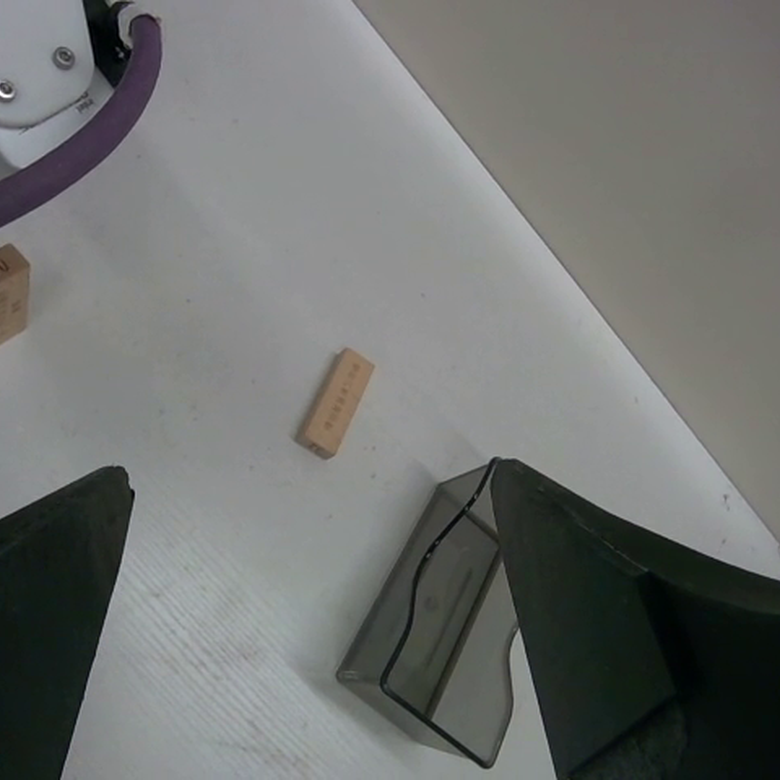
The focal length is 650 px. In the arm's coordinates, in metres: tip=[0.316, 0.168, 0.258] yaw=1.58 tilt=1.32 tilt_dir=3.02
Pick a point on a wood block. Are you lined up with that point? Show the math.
Wood block: pixel (327, 421)
Where the gripper would land if it went straight down: (126, 591)
Error right in the image ≈ 0.110 m
Error up in the image ≈ 0.109 m
Image right, in the arm's axes = (cos(yaw), sin(yaw)) = (cos(1.58), sin(1.58)) = (-0.009, 1.000)
Image up, in the arm's axes = (-sin(yaw), cos(yaw)) = (-1.000, -0.009)
Move = error right × image right + error up × image up = 0.110 × (-0.009, 1.000) + 0.109 × (-1.000, -0.009) = (-0.110, 0.109) m
Goal = tip + move = (0.316, 0.168) + (-0.110, 0.109) = (0.206, 0.277) m
Length of the move = √((-0.110)² + 0.109²) = 0.155 m
Lined up (within 0.02 m)? 0.155 ≥ 0.02, so no
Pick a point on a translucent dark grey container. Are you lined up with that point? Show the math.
Translucent dark grey container: pixel (447, 694)
Where the gripper would land if it went straight down: (126, 591)
Error right in the image ≈ 0.198 m
Error up in the image ≈ -0.054 m
Image right, in the arm's axes = (cos(yaw), sin(yaw)) = (cos(1.58), sin(1.58)) = (-0.009, 1.000)
Image up, in the arm's axes = (-sin(yaw), cos(yaw)) = (-1.000, -0.009)
Move = error right × image right + error up × image up = 0.198 × (-0.009, 1.000) + (-0.054) × (-1.000, -0.009) = (0.052, 0.198) m
Goal = tip + move = (0.316, 0.168) + (0.052, 0.198) = (0.368, 0.366) m
Length of the move = √(0.052² + 0.198²) = 0.205 m
Lined up (within 0.02 m)? 0.205 ≥ 0.02, so no
